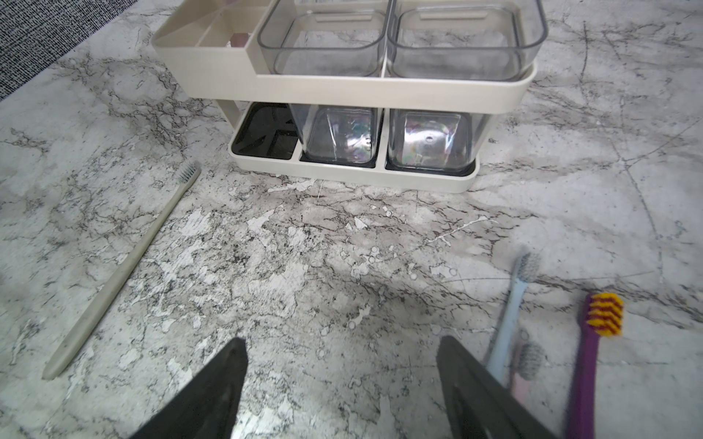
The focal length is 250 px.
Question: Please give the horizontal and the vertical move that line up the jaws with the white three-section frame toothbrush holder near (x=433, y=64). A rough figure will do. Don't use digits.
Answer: right by five centimetres / up by ten centimetres

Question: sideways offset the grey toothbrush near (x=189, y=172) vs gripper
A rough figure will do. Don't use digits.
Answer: left by sixteen centimetres

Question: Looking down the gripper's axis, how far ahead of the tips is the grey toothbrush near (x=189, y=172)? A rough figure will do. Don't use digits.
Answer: eighteen centimetres

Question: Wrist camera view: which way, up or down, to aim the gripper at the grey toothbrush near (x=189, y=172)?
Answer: up

